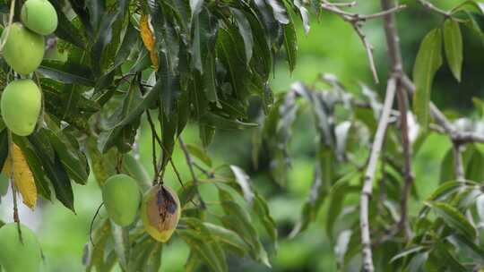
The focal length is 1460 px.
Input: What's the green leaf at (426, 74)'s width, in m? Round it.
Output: 0.05 m, roughly.
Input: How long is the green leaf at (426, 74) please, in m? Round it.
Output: It measures roughly 0.22 m.
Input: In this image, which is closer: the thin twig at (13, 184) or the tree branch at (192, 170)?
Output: The thin twig is closer.
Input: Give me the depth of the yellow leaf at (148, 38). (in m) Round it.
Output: The camera is 2.33 m from the yellow leaf at (148, 38).
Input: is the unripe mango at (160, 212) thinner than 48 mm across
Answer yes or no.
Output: no
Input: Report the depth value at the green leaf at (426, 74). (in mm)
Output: About 3230 mm.
